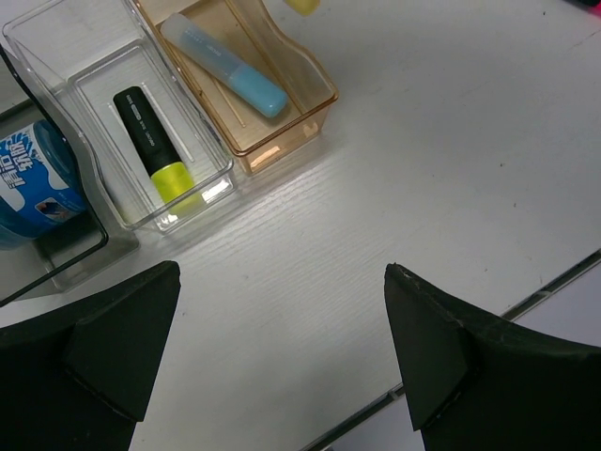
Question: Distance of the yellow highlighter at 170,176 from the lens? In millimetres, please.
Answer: ~278 mm

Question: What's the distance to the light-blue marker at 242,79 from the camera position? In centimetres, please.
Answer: ~28.5 cm

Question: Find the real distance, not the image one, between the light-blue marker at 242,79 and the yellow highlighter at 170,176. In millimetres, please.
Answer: ~93 mm

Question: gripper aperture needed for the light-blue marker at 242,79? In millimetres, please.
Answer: ~23 mm

